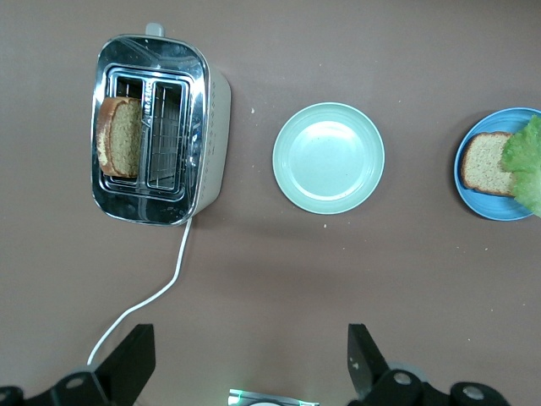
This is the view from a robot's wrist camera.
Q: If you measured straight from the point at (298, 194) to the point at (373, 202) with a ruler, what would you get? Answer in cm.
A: 14.2 cm.
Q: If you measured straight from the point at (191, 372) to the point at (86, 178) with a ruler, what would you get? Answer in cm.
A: 46.0 cm.
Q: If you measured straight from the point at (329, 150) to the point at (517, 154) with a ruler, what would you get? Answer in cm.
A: 31.8 cm.
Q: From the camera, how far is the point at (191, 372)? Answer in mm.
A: 706 mm.
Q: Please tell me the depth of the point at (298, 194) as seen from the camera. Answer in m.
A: 0.610 m.
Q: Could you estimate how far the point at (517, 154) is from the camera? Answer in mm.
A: 553 mm.
